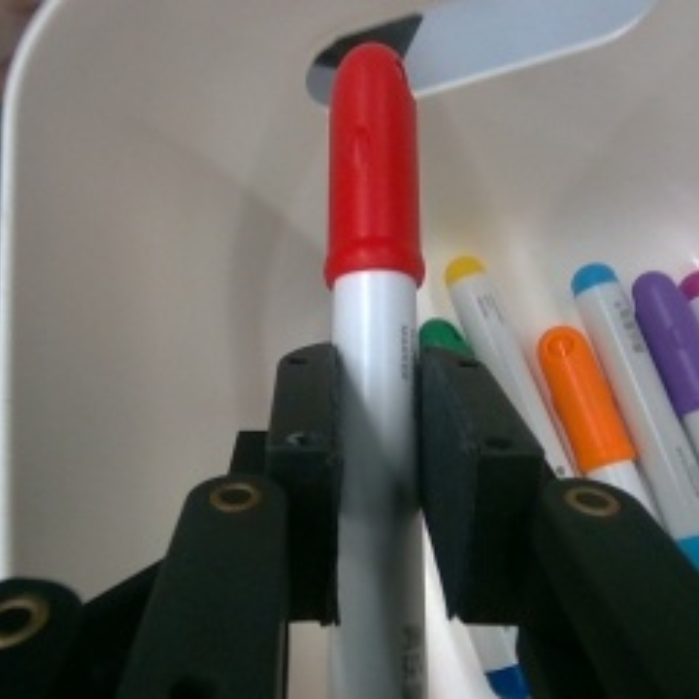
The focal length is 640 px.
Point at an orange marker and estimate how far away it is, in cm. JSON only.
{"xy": [604, 452], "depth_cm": 18.7}
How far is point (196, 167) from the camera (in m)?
0.159
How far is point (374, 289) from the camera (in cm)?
9.7
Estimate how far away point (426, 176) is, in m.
0.192
